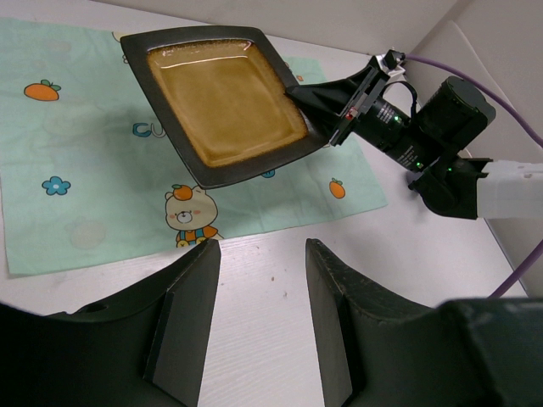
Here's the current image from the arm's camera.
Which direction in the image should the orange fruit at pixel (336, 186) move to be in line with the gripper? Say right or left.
left
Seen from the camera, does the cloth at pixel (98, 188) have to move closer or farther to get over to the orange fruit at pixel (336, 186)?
farther
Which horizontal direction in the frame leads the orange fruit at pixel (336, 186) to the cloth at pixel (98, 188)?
left
